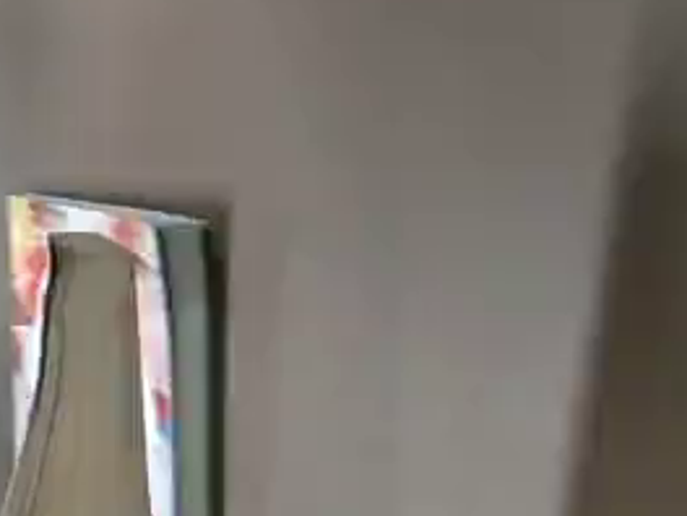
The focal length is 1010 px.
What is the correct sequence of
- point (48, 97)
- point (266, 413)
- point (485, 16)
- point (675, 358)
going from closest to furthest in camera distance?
1. point (675, 358)
2. point (485, 16)
3. point (266, 413)
4. point (48, 97)

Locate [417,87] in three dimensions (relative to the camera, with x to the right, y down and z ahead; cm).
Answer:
(2.2, -5.5, 33.2)

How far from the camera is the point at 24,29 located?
0.536 meters

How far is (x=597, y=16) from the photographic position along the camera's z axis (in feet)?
0.936

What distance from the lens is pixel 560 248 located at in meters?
0.299

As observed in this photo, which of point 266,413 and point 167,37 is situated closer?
point 266,413

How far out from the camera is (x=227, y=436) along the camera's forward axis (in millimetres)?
419

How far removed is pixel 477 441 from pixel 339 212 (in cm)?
9.2

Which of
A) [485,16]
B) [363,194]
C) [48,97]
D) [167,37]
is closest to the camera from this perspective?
[485,16]

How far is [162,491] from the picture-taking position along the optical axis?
0.431m

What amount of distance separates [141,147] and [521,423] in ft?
0.744

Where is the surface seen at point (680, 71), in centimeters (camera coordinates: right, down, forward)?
(8.2, -4.7, 27.0)

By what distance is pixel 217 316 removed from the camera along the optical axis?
419mm

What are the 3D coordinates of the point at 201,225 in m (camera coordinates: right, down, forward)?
(-0.060, -0.014, 0.421)

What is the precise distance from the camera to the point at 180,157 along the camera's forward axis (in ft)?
1.420

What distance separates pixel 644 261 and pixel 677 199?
1.9cm

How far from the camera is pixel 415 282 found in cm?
33.8

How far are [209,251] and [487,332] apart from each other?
14.4 cm

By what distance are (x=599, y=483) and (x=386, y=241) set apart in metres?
0.101

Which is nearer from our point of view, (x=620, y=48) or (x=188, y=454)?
(x=620, y=48)

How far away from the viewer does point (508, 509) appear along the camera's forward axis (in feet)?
1.042

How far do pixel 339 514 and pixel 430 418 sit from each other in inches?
2.42
